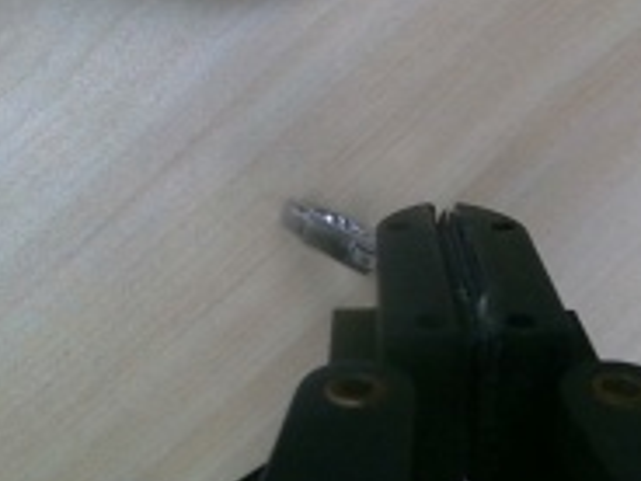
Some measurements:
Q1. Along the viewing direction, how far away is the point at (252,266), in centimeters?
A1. 16.3 cm

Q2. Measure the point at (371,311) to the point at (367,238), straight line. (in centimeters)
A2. 5.8 cm

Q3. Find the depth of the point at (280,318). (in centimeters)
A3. 16.5 cm

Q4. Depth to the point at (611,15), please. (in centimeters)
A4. 16.4 cm

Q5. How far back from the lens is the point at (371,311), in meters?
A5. 0.103 m

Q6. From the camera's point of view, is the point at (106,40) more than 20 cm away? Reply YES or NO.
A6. NO

